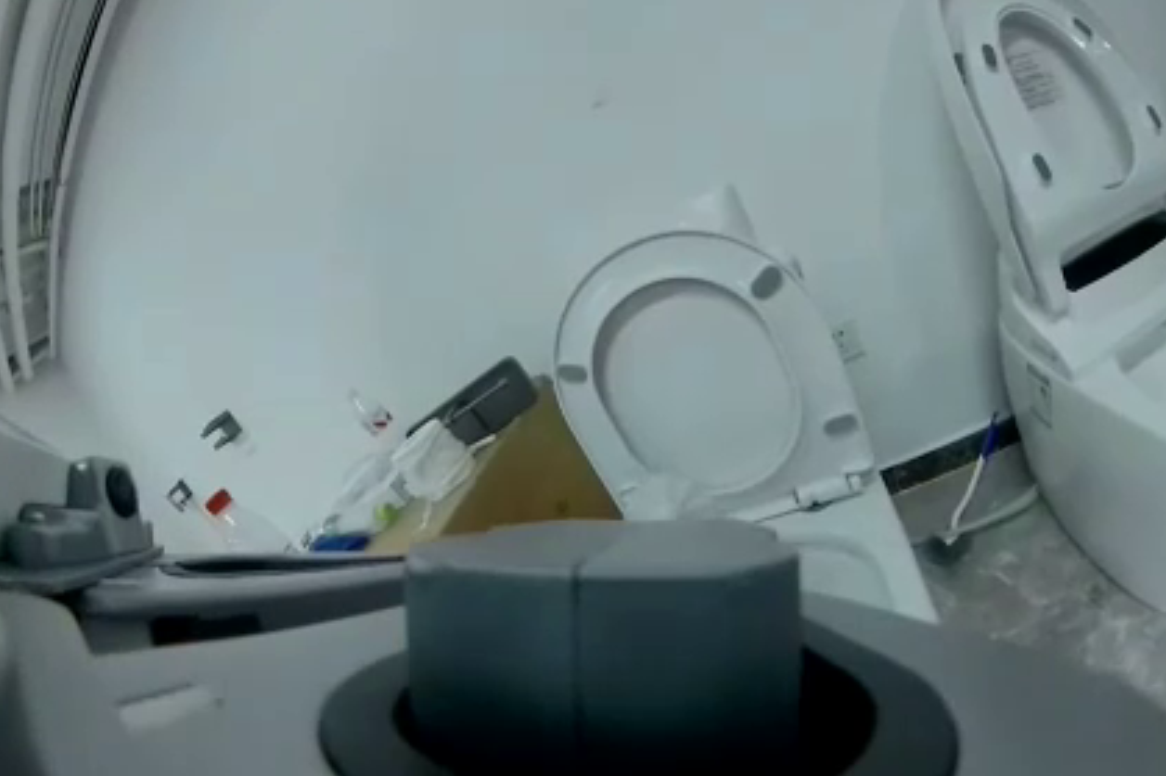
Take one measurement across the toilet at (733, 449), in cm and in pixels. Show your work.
True size ≈ 34.1 cm
Opposite edges: (615, 494), (855, 403)
Size in pixels = sqrt((855 - 615)^2 + (494 - 403)^2) = 257 px
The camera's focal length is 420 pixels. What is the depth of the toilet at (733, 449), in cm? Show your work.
Depth = focal length * true size / size in pixels = 420 * 34.1 / 257 = 55.7 cm
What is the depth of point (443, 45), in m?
0.603
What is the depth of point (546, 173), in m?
0.695
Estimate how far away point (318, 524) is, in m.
0.715
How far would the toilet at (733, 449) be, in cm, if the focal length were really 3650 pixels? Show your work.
Depth = focal length * true size / size in pixels = 3650 * 34.1 / 257 = 484.3 cm
